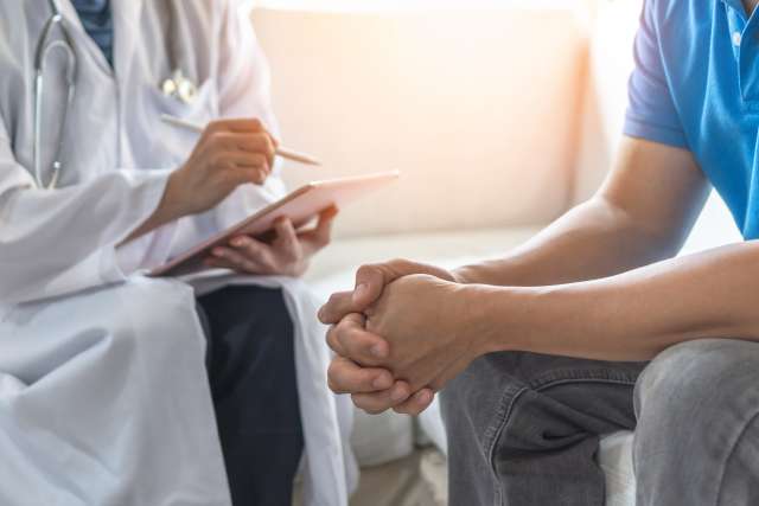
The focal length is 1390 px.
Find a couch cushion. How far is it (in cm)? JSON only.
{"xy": [433, 109], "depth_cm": 164.5}
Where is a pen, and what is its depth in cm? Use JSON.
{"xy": [279, 149], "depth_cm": 128.3}
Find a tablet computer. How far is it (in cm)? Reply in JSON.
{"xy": [279, 209], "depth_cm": 119.4}
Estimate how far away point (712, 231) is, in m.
1.385
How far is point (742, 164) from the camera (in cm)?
106.5
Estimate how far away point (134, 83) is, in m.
1.292
